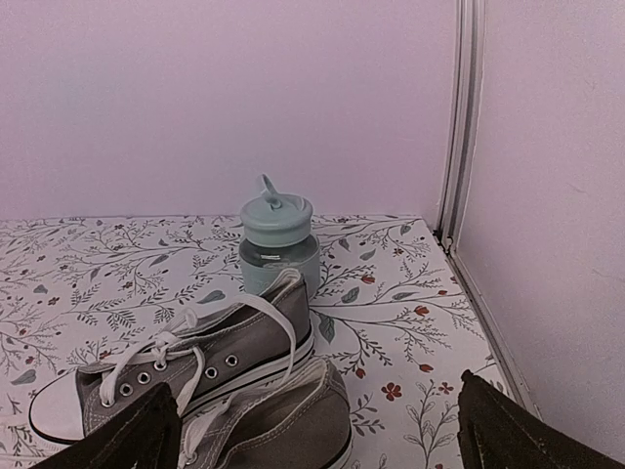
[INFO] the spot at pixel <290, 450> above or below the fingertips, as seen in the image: below
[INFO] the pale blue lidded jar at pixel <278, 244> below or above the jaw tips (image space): above
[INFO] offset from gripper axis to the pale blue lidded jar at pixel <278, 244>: 1.2 inches left; 1.8 inches down
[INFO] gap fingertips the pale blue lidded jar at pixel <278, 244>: 8.0 inches
